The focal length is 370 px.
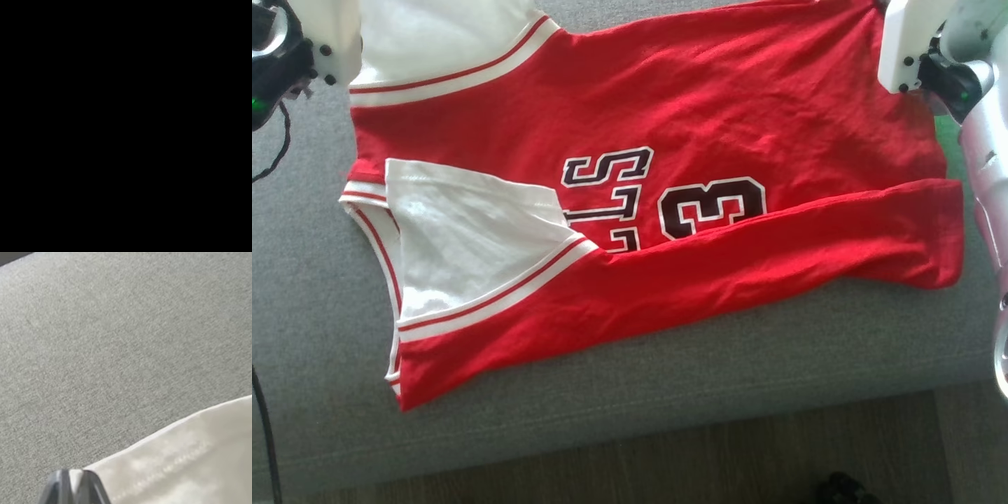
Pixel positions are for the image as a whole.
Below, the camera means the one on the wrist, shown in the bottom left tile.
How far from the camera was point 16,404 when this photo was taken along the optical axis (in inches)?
7.36

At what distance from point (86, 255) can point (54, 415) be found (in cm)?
11.7

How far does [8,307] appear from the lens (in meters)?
0.224

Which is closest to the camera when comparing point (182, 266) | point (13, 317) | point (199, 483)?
point (199, 483)

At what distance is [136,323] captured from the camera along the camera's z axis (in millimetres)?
221

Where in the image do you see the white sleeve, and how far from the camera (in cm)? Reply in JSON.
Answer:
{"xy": [217, 479], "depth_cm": 16.4}

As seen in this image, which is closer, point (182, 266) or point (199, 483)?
point (199, 483)

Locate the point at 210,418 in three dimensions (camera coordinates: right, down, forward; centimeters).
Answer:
(3.9, 1.9, 17.8)

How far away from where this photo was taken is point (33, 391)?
192 mm

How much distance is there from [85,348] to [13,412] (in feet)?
0.177

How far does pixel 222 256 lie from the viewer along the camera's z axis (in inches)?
10.01

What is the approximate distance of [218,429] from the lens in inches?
6.92

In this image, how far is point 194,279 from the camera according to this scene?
0.792ft

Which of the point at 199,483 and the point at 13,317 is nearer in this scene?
the point at 199,483

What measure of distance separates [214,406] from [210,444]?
0.019m

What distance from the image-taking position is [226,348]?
215mm

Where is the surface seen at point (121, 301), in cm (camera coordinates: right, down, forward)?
(-0.3, -4.4, 23.0)

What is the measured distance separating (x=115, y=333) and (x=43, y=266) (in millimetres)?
71
